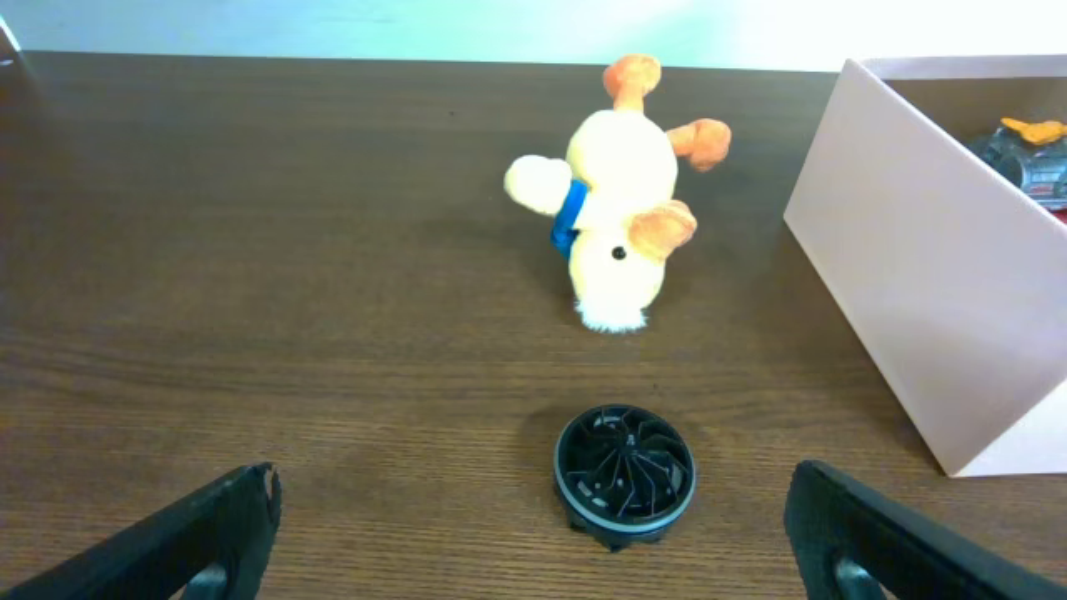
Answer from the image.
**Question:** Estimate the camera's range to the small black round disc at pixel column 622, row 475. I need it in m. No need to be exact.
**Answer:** I'd say 0.20 m.

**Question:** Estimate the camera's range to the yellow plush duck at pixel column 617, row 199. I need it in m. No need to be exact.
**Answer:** I'd say 0.27 m.

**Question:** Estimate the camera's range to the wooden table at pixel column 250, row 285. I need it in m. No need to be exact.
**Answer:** I'd say 0.30 m.

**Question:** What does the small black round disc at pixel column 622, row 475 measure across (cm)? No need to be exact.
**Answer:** 5 cm wide.

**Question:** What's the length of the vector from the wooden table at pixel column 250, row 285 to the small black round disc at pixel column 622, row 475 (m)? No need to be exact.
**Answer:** Just about 0.23 m.

